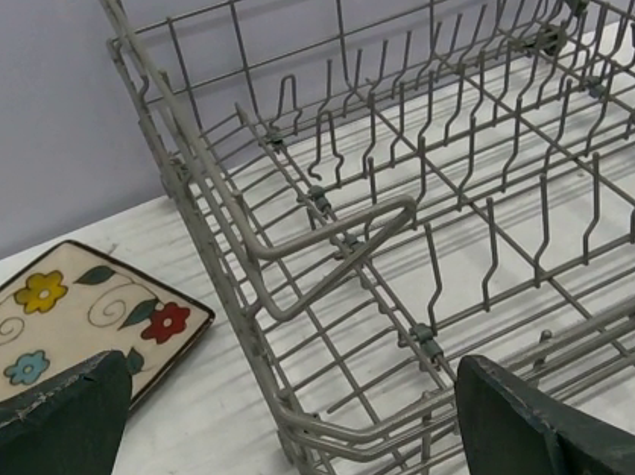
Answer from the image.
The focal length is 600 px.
If you covered the half of the photo that does show the part of the dish rack located at (474,219), which half would stay visible, right or left? left
Is the cream floral plate located at (49,328) neither left of the centre nor in the exact middle of the photo? no
